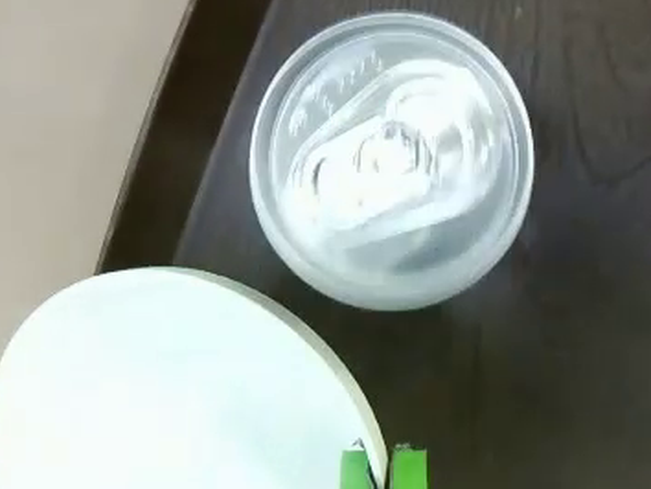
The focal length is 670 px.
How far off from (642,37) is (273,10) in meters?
0.135

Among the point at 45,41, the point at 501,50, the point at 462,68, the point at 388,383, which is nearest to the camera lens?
the point at 462,68

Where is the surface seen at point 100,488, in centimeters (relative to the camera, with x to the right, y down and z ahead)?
(-6.2, 6.5, 16.6)

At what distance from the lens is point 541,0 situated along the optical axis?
21.7 cm

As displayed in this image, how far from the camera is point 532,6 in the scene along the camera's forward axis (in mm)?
219

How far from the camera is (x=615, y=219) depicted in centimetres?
22.0

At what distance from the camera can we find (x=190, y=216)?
0.837 feet

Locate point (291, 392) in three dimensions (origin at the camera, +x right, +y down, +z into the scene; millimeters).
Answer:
(-8, 35, 154)

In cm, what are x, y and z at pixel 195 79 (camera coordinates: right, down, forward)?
(-4.7, -6.0, 23.5)

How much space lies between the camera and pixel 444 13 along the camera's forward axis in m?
0.226

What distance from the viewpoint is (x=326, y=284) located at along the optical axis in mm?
122

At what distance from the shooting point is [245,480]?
16.3cm

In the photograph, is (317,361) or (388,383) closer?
(317,361)

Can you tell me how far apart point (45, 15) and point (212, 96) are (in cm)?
9.6

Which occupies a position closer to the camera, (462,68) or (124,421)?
(462,68)

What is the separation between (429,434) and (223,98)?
14.9 centimetres

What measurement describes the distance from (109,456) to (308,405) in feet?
0.191

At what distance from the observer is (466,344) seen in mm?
236

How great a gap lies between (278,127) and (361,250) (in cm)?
2.8

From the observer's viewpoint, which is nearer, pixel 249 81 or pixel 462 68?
pixel 462 68

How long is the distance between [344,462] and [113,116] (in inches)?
7.31

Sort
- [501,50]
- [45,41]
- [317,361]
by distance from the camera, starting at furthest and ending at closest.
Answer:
[45,41] → [501,50] → [317,361]

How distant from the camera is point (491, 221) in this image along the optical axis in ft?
0.369
